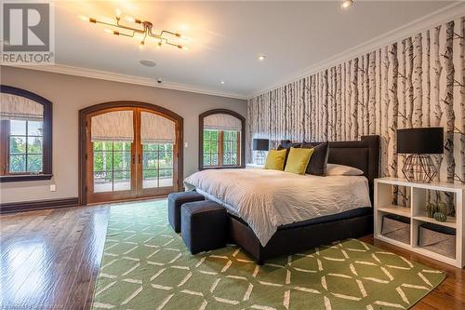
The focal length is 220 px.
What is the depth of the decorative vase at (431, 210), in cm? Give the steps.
Endpoints: (431, 202), (431, 217)
Real span ≈ 16.8 cm
Span in pixels = 217 - 202 = 15 px
Distance from the camera = focal length * real span / span in pixels = 220 * 16.8 / 15 = 246.4 cm
